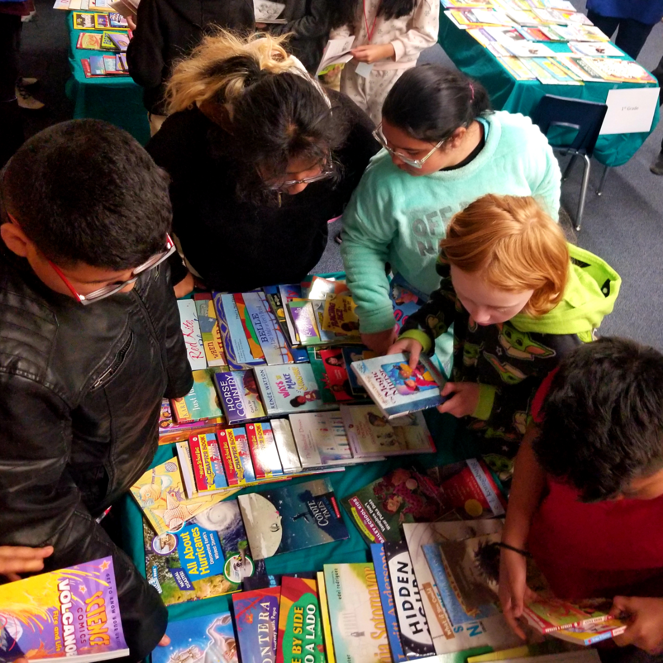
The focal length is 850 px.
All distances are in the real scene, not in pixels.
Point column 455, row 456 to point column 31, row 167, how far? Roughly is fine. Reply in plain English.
Best guess: 3 ft.
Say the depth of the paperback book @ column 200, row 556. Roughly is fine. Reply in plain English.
Close to 5 ft.
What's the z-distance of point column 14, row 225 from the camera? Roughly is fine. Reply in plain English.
It's 4 ft away.
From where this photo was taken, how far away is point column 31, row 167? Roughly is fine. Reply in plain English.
Around 4 ft.
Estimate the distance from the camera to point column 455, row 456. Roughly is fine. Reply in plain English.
Point column 455, row 456 sits about 6 ft away.
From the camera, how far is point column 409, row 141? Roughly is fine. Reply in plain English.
Around 5 ft.
